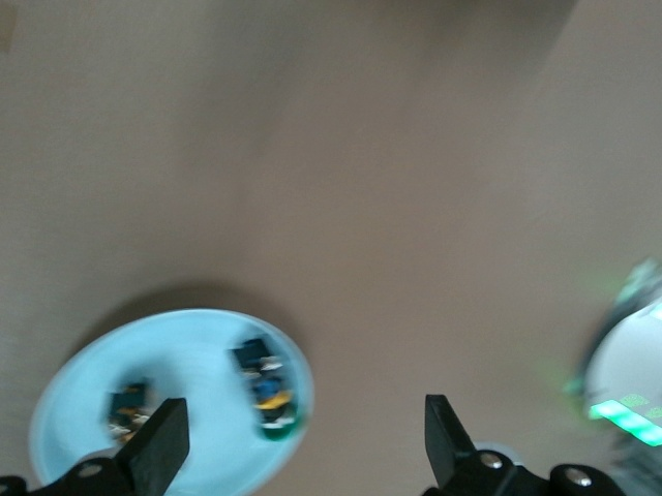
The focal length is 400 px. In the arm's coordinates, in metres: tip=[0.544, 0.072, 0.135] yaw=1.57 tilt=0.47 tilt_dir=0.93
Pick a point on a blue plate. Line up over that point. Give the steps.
Blue plate: pixel (178, 350)
Spot straight below the gripper: (243, 273)
Offset right in the picture ≈ -0.053 m
Offset up in the picture ≈ -0.049 m
Picture right, in the arm's axes = (cos(yaw), sin(yaw)) = (cos(1.57), sin(1.57)) = (0.001, 1.000)
Picture up, in the arm's axes = (-sin(yaw), cos(yaw)) = (-1.000, 0.001)
Move = offset right × picture right + offset up × picture up = -0.053 × (0.001, 1.000) + (-0.049) × (-1.000, 0.001) = (0.049, -0.053) m
New position = tip + move = (0.544, 0.072) + (0.049, -0.053) = (0.593, 0.019) m
Distance to move = √(0.049² + (-0.053)²) = 0.072 m
Already lined up (within 0.02 m)? 0.072 ≥ 0.02, so no
